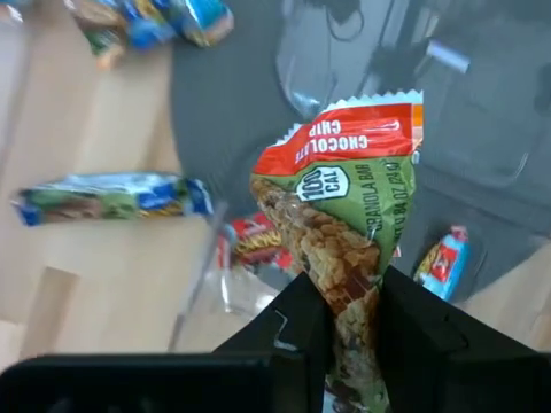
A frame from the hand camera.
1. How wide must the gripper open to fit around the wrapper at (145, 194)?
About 3.3 centimeters across.
